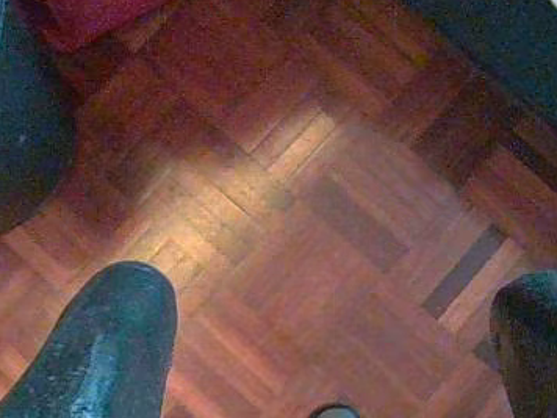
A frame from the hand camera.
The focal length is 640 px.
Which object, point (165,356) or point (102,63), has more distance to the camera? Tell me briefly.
Point (102,63), it's more distant.
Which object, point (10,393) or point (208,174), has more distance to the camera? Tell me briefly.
Point (208,174), it's more distant.
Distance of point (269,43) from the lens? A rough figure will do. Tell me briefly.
Estimated at 73 centimetres.
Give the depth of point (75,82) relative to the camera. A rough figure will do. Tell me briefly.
About 72 centimetres.
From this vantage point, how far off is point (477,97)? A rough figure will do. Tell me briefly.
The depth is 72 centimetres.
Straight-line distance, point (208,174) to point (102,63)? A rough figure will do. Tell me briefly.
17 centimetres
